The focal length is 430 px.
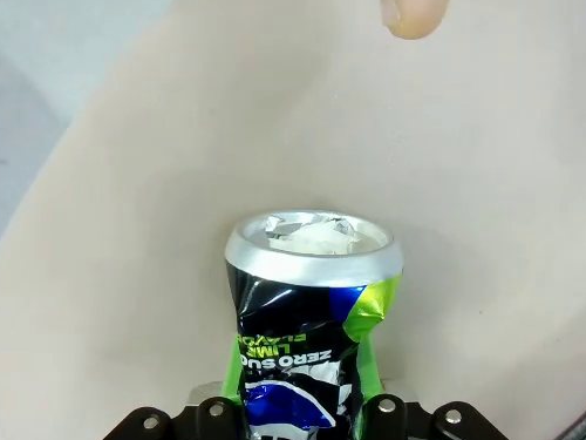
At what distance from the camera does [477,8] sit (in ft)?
0.419

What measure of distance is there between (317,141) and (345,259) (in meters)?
0.051

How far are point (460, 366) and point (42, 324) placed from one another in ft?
0.572

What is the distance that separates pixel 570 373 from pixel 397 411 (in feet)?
0.387

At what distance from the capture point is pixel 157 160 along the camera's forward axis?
0.141 m

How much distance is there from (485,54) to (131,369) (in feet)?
0.592

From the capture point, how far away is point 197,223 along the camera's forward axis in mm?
145

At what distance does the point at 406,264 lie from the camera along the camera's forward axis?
147mm

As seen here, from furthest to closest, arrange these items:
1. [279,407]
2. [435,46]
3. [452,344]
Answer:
1. [452,344]
2. [435,46]
3. [279,407]

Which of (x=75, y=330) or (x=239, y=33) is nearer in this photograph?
(x=239, y=33)

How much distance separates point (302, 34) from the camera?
0.131 metres

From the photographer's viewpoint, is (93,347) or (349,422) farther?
(93,347)

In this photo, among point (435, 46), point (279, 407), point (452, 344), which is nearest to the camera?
point (279, 407)

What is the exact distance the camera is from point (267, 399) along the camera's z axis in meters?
0.106

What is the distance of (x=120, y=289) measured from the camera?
0.150 metres

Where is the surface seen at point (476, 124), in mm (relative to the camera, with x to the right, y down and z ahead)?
(64, -34, 137)

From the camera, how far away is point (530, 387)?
15.7 centimetres

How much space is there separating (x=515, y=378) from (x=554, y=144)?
0.320 feet

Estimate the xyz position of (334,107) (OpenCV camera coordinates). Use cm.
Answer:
(1.4, -3.7, 13.7)

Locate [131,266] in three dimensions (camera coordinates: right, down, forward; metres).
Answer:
(-0.059, 0.017, 0.148)

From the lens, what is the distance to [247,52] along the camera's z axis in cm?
13.3

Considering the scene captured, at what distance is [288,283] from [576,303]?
0.131 m

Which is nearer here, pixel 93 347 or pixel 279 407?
pixel 279 407
